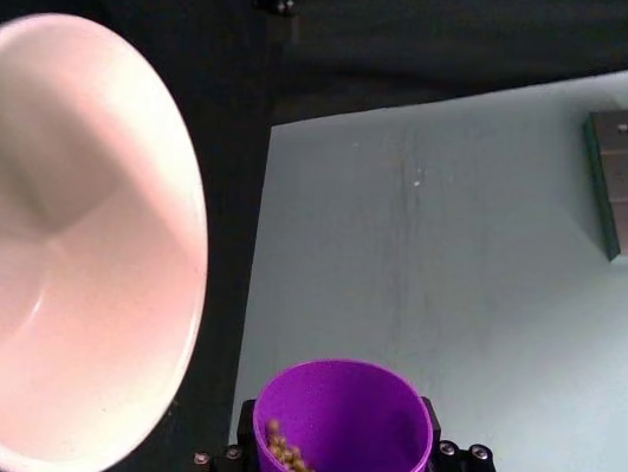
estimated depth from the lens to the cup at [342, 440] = 16.4 centimeters
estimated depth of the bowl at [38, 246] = 19.9 centimeters
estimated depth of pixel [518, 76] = 80.9 centimeters
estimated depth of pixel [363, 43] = 84.7 centimeters
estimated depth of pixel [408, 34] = 83.2 centimeters
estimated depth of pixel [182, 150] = 19.4 centimeters
